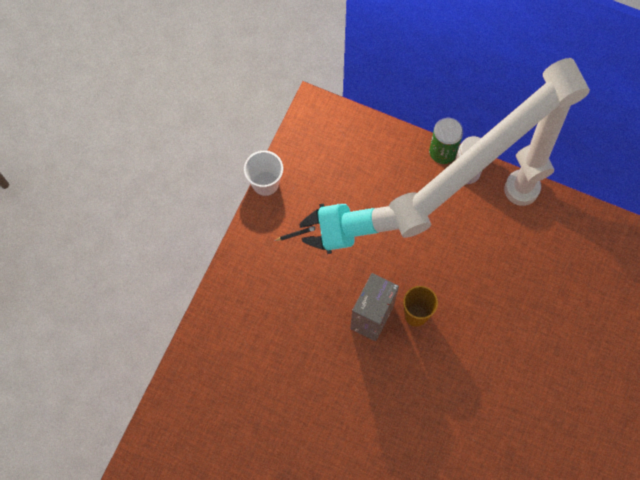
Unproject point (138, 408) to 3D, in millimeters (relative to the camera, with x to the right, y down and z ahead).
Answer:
(-395, 367, 2146)

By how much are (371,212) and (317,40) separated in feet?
5.610

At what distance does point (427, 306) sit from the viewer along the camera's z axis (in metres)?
2.183

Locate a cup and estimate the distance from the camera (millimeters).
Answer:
[264,172], 2321 millimeters

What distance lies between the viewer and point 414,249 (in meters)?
2.261

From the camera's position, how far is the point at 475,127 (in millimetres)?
2884

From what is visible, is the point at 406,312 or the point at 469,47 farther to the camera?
the point at 469,47

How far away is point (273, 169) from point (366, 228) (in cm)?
45.7

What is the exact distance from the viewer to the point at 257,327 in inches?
86.75

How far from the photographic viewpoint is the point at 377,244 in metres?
2.266

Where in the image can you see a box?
(373, 306)

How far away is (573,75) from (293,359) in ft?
2.837

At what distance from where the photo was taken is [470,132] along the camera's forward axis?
292.5 centimetres

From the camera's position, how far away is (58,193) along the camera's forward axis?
10.833 feet

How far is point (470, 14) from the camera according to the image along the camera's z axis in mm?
2380

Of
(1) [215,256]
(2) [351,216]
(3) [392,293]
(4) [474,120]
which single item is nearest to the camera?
(2) [351,216]

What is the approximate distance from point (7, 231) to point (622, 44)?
2043mm

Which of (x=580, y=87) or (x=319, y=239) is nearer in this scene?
(x=580, y=87)

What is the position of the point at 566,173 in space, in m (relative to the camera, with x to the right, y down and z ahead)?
(0.725, -0.196, 2.900)
